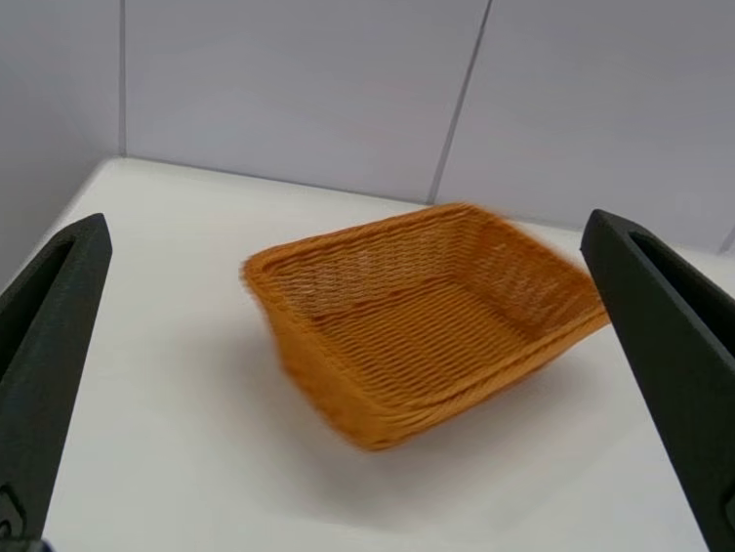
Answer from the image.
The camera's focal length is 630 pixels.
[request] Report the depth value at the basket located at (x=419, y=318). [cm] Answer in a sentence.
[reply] The image puts the basket located at (x=419, y=318) at a depth of 59.6 cm.
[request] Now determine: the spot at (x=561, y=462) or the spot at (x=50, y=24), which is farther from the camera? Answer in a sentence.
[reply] Of the spot at (x=561, y=462) and the spot at (x=50, y=24), the one farther from the camera is the spot at (x=50, y=24).
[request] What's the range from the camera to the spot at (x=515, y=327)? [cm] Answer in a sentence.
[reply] The spot at (x=515, y=327) is at a depth of 61.2 cm.
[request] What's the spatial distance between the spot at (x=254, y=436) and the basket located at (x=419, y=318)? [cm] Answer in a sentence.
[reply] The spot at (x=254, y=436) and the basket located at (x=419, y=318) are 21.1 cm apart.
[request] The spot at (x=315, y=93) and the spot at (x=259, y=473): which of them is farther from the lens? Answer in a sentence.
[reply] Between the spot at (x=315, y=93) and the spot at (x=259, y=473), the more distant from the lens is the spot at (x=315, y=93).
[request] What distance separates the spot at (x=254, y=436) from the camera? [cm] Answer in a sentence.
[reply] Looking through the camera, the spot at (x=254, y=436) is about 44.6 cm away.
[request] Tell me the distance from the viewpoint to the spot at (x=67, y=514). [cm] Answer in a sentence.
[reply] Judging by eye, the spot at (x=67, y=514) is 36.0 cm from the camera.
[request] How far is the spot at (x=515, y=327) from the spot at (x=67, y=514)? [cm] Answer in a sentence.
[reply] The distance from the spot at (x=515, y=327) to the spot at (x=67, y=514) is 41.5 cm.
